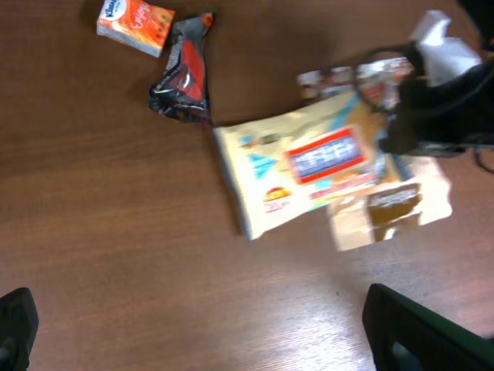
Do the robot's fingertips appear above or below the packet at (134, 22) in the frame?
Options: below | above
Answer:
below
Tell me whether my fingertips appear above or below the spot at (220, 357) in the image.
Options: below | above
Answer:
above
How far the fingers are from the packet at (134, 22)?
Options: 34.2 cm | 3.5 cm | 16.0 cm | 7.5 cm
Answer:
34.2 cm
